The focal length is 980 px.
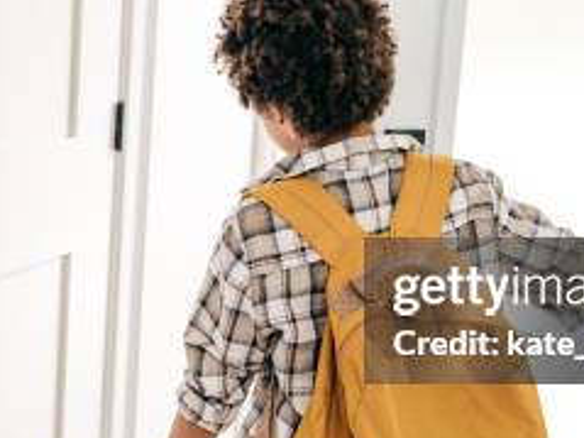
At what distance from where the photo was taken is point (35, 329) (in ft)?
4.89

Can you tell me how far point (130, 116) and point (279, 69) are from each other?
0.61 meters

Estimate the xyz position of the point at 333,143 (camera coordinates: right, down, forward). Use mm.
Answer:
(46, -86, 1103)

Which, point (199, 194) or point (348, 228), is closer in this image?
point (348, 228)

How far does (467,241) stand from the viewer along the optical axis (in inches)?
43.5

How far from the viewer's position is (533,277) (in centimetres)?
118

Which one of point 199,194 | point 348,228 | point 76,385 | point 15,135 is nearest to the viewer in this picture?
point 348,228

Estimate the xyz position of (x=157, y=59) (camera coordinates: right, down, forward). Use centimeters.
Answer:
(-24, -28, 170)

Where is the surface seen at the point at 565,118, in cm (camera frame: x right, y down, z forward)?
(46, -17, 169)

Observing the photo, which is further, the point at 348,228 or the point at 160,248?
the point at 160,248

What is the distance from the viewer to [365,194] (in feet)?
3.42

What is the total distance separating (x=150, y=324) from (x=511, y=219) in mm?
908

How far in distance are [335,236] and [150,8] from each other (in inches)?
30.2

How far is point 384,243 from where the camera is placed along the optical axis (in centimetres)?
102

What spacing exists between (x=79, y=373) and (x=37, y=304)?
184 millimetres

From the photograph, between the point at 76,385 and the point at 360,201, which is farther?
the point at 76,385

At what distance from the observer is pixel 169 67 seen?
5.81 feet

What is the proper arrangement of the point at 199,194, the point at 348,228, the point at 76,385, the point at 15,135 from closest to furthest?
the point at 348,228 → the point at 15,135 → the point at 76,385 → the point at 199,194

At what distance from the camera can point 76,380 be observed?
1.61 metres

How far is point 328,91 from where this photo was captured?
108 centimetres

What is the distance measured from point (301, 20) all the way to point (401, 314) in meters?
0.33

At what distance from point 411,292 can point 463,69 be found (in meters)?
0.51

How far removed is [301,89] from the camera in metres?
1.07
